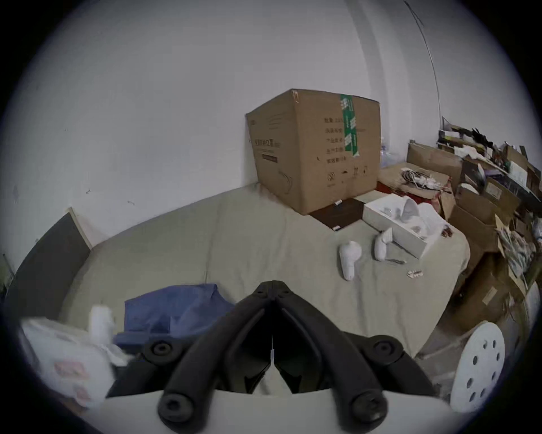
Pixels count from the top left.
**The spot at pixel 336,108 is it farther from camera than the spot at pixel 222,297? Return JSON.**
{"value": true}

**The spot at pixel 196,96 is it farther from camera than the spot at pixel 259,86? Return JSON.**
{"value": false}

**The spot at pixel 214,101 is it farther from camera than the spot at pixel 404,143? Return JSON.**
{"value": false}

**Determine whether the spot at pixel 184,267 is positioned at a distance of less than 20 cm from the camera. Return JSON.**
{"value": false}

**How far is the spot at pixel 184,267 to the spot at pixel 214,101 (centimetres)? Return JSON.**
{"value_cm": 94.5}

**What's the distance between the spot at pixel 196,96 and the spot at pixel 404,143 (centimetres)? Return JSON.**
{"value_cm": 197.2}

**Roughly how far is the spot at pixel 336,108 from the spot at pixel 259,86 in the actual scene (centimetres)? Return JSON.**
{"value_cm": 65.4}

